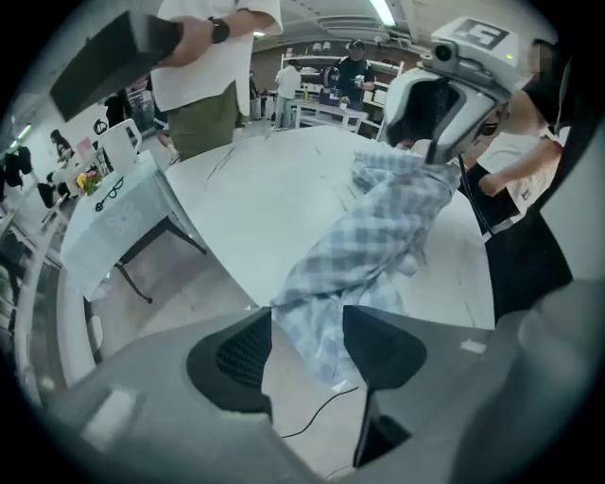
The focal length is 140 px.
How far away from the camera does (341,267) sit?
0.421 feet

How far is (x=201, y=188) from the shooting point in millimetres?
201

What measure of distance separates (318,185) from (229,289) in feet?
2.840

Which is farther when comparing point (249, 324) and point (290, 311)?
point (290, 311)

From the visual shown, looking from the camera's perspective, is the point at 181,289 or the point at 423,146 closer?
the point at 181,289

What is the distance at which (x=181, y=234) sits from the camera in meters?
0.729

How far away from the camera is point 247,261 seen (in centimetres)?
13.8

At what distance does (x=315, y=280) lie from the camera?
4.86 inches

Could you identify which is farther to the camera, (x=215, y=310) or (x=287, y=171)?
(x=215, y=310)

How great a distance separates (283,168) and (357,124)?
2.150 metres

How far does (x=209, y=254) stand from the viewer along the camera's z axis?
0.919 m

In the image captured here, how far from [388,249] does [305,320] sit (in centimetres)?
10.8

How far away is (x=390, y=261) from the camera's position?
0.150 m

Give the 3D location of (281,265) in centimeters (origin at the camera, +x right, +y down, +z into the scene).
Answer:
(-2.4, 2.8, 14.1)

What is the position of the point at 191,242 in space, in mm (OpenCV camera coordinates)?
(-764, 36, 808)

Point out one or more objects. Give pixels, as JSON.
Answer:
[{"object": "person", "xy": [203, 58]}, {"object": "cloth-covered side table", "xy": [114, 218]}]

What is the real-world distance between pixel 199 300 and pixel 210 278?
6.12 inches

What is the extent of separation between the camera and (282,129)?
3.015 metres
